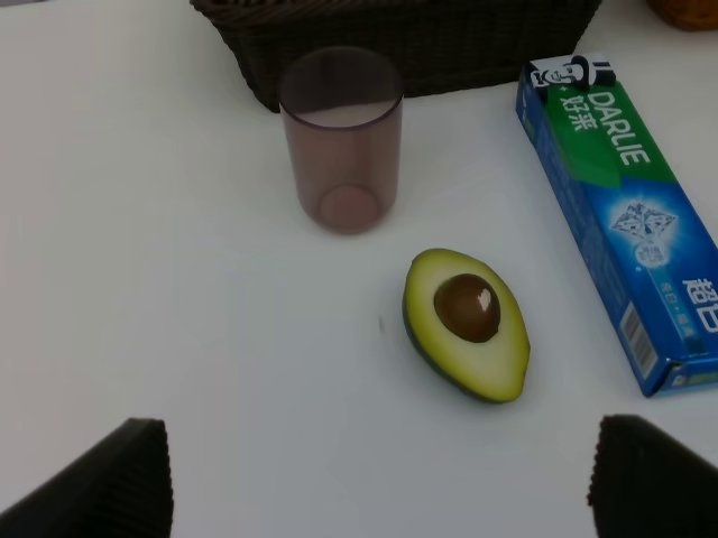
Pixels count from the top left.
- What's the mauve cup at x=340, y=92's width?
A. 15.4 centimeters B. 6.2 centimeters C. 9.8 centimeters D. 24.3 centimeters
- B
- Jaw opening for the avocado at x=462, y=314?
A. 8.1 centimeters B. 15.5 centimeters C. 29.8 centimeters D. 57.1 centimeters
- A
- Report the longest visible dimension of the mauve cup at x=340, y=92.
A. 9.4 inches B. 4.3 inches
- B
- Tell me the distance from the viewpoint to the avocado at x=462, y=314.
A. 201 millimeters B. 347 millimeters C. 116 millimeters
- B
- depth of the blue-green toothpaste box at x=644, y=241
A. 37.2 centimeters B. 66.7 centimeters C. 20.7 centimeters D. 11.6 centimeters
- A
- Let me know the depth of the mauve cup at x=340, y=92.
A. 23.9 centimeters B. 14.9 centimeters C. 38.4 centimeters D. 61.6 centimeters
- C
